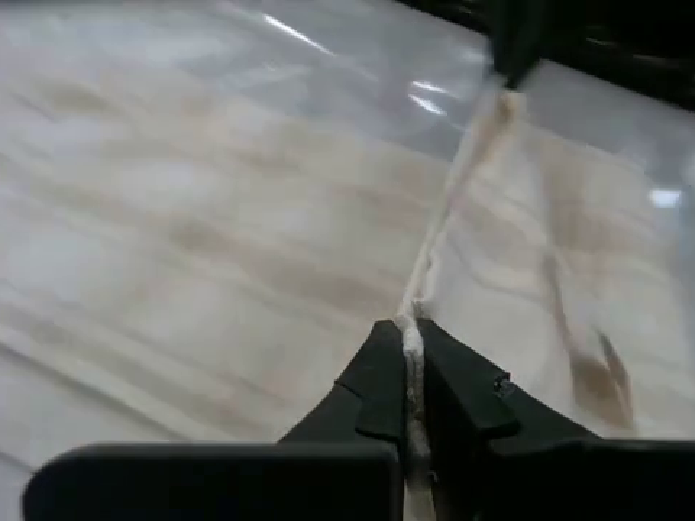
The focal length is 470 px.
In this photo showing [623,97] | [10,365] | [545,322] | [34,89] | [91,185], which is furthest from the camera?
[623,97]

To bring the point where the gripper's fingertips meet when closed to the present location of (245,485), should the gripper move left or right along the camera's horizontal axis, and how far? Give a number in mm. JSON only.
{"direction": "left", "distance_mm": 21}

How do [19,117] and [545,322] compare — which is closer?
[545,322]

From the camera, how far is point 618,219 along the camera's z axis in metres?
0.281

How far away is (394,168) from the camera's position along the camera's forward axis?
0.996 ft

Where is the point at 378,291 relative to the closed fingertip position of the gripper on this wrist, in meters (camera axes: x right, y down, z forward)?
(0.002, -0.006, 0.109)

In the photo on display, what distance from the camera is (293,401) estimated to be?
173mm

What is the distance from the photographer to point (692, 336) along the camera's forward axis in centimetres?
21.9

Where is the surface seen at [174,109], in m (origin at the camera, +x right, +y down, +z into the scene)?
(-0.122, -0.107, 0.333)

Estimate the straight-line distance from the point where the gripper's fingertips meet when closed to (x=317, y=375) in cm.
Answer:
8.0

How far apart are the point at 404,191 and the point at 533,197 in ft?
0.258

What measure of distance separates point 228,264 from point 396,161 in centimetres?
14.2

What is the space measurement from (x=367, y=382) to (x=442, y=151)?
0.278 metres

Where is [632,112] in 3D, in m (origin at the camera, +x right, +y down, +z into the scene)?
(0.274, -0.143, 0.442)

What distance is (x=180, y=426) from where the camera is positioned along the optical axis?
0.534ft

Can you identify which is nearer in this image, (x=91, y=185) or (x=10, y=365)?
(x=10, y=365)

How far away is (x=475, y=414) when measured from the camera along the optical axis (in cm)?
6.3

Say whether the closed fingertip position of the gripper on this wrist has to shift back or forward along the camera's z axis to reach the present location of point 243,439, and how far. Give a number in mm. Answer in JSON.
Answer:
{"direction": "forward", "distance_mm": 52}

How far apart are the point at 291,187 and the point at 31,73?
23.4 cm

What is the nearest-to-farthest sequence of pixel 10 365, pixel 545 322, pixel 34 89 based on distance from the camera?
pixel 10 365
pixel 545 322
pixel 34 89

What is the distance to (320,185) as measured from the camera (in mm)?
281

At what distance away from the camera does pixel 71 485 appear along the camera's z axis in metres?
0.037

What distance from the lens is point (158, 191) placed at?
258 mm

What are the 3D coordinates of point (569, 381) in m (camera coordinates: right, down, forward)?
(0.092, 0.050, 0.191)

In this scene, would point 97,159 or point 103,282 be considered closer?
point 103,282

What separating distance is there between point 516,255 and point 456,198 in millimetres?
53

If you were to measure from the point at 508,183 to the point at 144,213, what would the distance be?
0.698 ft
